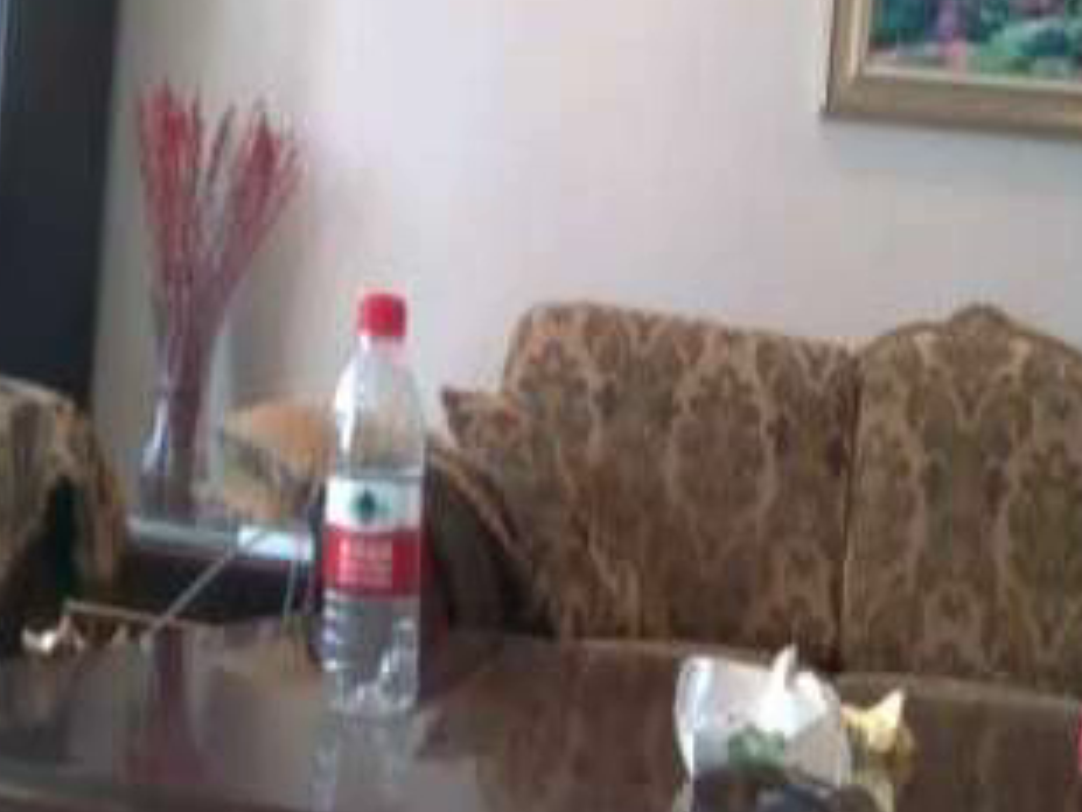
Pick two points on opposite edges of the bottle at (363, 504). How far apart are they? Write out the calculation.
True size: about 6.0 cm
Endpoints: (327, 504), (421, 504)
Size in pixels = 421 - 327 = 94 px
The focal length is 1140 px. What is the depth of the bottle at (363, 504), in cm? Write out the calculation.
Distance = focal length * true size / size in pixels = 1140 * 6.0 / 94 = 72.8 cm
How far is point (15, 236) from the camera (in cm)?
256.1
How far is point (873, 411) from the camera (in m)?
2.331
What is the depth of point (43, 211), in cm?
264.6
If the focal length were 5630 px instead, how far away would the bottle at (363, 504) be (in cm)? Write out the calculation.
Distance = focal length * true size / size in pixels = 5630 * 6.0 / 94 = 359.4 cm
